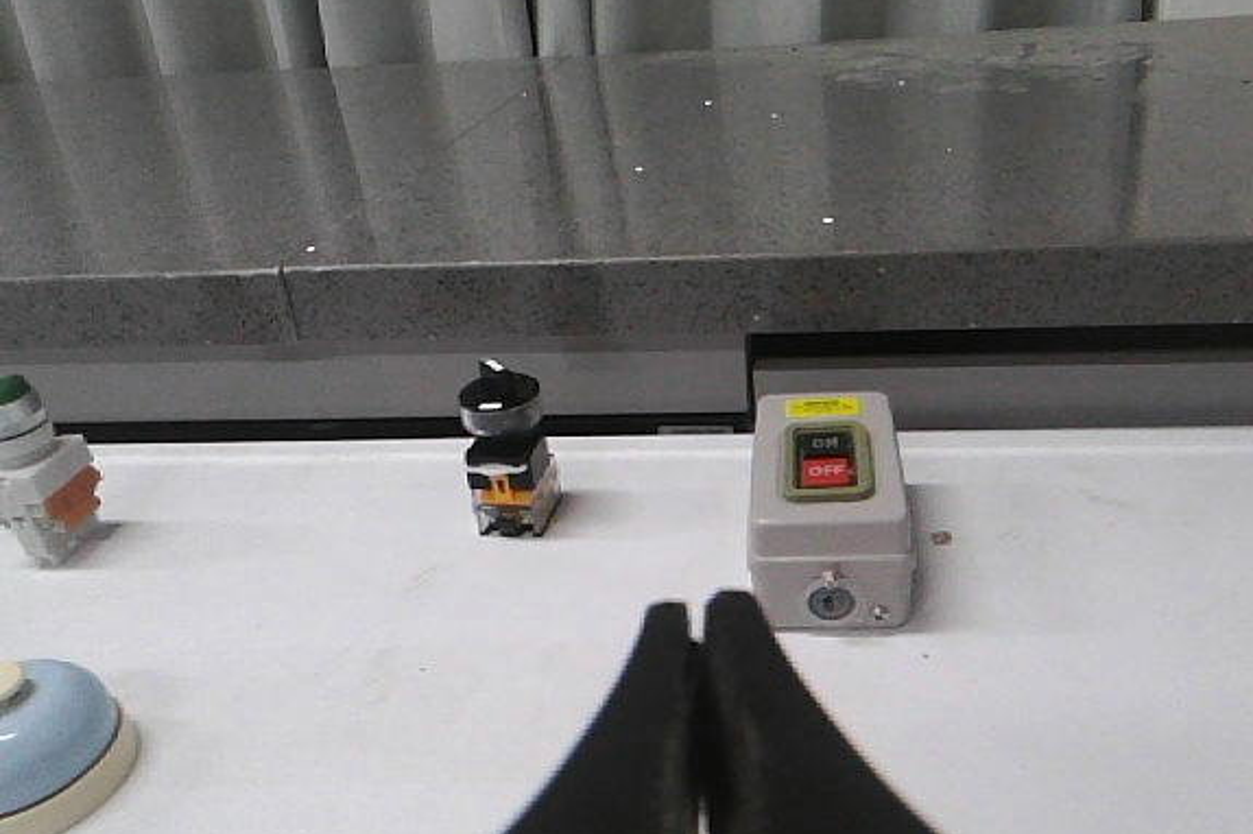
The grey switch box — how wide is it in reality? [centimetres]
5.6 cm
